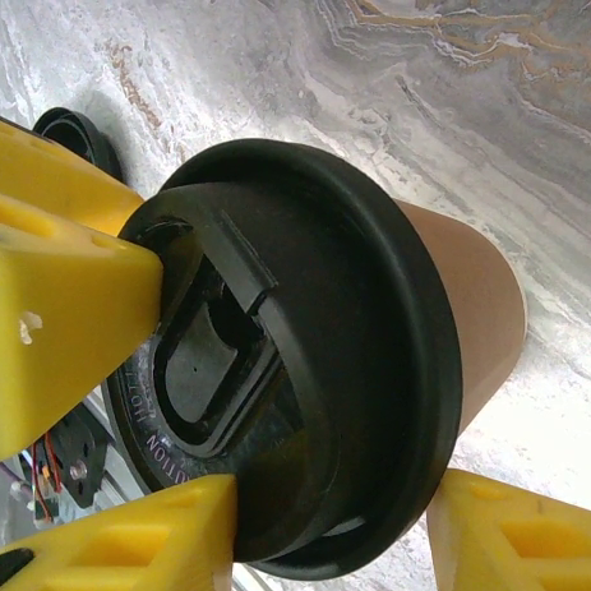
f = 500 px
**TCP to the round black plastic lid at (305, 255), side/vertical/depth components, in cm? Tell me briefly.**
Approximately 0.5cm left, 4.7cm up and 0.2cm forward.

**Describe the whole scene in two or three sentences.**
A brown cup with a black plastic lid is tilted in the middle of the view, with yellow gripper fingers around it. Behind it is a grey and white marble-patterned surface with tan veins. A smaller round black object sits at the upper left, and some wires and dark hardware show at the lower left.

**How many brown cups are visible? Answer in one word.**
One

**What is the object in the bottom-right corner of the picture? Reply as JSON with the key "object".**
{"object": "yellow gripper finger"}

